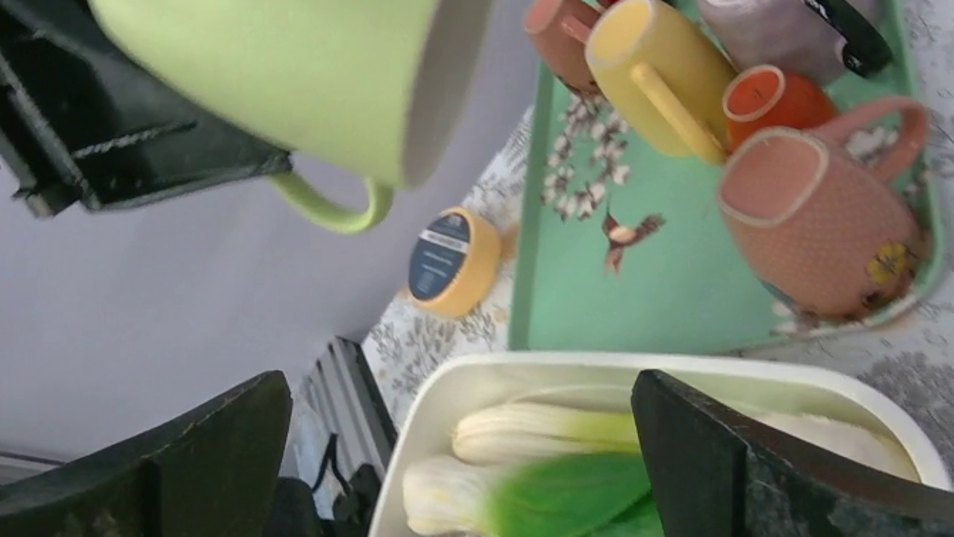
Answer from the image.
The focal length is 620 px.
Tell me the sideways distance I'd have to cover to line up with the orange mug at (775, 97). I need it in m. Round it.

right: 0.19

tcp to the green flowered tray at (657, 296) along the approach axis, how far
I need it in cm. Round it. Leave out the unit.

21

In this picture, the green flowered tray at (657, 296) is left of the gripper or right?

right

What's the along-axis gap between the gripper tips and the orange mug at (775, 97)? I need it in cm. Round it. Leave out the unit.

25

